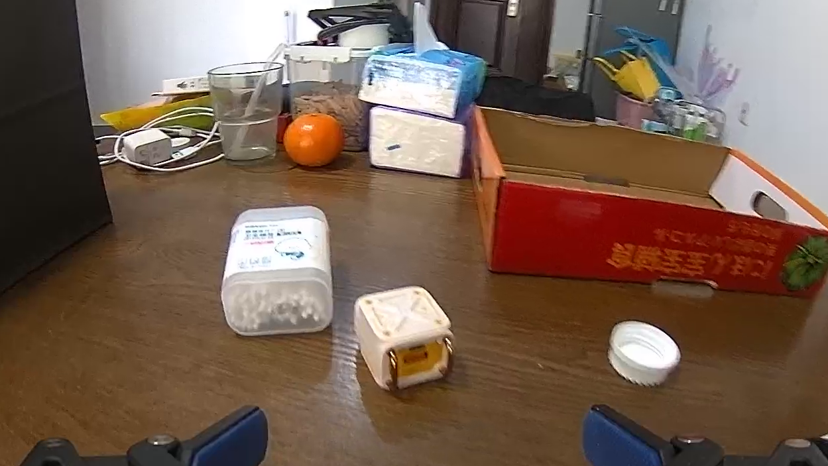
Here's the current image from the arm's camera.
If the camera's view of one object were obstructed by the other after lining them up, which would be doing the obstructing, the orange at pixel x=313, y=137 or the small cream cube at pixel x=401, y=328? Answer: the small cream cube
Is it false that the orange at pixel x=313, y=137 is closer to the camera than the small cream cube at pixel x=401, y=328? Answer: yes
